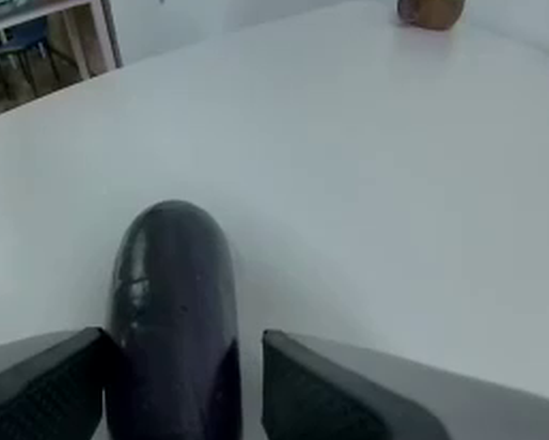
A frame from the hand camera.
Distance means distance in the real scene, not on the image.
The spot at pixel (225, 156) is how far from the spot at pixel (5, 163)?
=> 178 mm or so.
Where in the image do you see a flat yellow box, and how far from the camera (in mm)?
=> This image doesn't seem to have a flat yellow box in it.
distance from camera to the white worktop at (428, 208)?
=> I'd estimate 188 mm.
